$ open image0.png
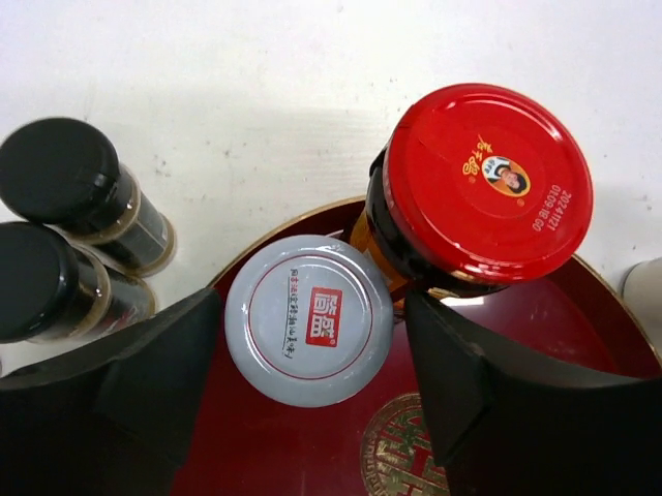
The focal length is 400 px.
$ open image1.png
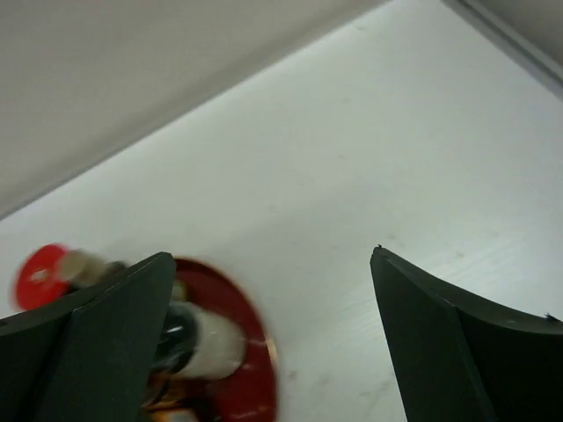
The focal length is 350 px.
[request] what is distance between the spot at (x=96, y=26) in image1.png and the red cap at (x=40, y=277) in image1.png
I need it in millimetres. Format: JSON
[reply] {"answer_mm": 334}
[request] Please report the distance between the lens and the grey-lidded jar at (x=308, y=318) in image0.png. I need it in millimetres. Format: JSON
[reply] {"answer_mm": 143}
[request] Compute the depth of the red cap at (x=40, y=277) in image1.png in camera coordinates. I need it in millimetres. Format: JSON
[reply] {"answer_mm": 314}
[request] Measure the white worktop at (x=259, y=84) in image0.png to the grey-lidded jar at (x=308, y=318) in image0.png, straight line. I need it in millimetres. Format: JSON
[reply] {"answer_mm": 197}
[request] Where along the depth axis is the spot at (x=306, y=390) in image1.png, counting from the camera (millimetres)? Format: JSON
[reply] {"answer_mm": 326}
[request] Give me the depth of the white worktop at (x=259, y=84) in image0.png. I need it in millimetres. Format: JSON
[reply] {"answer_mm": 276}
